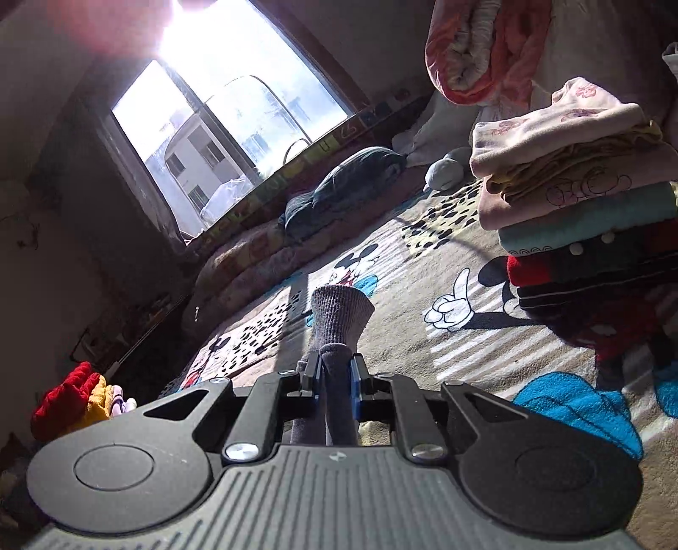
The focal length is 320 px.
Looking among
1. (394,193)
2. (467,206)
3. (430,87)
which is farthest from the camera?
(430,87)

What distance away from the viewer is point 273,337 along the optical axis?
2.418 feet

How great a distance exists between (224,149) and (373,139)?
87.1 centimetres

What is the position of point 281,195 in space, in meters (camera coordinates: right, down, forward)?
(-0.288, -0.481, 1.619)

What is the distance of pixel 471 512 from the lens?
0.039 meters

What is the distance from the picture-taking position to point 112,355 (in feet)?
5.428

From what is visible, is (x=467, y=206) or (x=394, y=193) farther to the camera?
(x=394, y=193)

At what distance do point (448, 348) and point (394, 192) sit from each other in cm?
89.1

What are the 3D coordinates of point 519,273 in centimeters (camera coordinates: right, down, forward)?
(17.8, -1.2, 26.8)

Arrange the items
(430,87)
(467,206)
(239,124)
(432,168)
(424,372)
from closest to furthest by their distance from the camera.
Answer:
(424,372) → (467,206) → (432,168) → (430,87) → (239,124)

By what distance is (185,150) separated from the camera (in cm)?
165.9

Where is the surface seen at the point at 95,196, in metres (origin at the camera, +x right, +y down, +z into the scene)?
(-1.656, -0.620, 1.654)

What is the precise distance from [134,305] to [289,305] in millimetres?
1732

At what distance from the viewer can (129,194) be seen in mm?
1537

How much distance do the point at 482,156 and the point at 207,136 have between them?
1.837 m

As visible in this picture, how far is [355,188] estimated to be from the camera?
1181mm

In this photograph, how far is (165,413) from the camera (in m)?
0.068

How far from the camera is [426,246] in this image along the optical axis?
607 millimetres

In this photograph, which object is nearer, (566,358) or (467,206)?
(566,358)

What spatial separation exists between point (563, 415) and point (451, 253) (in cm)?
37.1

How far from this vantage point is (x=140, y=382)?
141.7 cm

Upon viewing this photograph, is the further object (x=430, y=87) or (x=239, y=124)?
(x=239, y=124)

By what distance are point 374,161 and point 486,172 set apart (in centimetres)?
100.0
